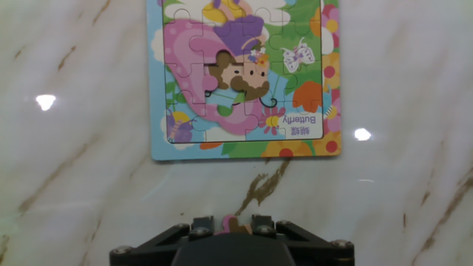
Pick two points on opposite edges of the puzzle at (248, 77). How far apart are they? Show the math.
Actual size ≈ 14.7 cm
Edges: (150, 80), (339, 76)
Apparent size = √((339 − 150)² + (80 − 76)²) = 189 px
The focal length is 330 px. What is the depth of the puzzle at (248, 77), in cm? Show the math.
Distance from the camera = focal length × actual size / apparent size = 330 × 14.7 / 189 = 25.7 cm
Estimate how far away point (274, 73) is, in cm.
26.0
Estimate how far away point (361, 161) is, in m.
0.27
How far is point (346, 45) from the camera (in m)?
0.27
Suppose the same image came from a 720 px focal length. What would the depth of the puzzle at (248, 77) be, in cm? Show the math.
Distance from the camera = focal length × actual size / apparent size = 720 × 14.7 / 189 = 56.0 cm
